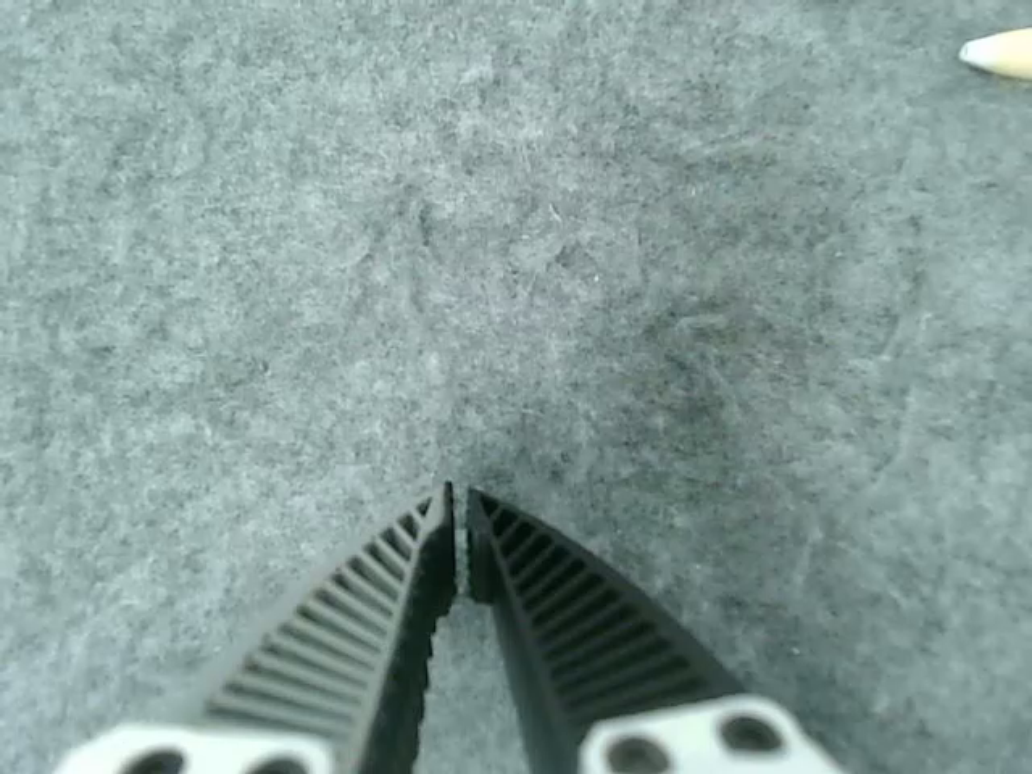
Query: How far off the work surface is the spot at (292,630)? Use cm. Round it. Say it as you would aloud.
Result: Five centimetres
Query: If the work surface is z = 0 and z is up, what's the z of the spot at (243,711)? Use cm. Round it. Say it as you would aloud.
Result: Seven centimetres
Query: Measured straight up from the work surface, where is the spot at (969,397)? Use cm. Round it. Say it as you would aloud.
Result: Zero centimetres
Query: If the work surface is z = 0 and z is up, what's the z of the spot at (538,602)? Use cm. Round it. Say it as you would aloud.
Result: Four centimetres
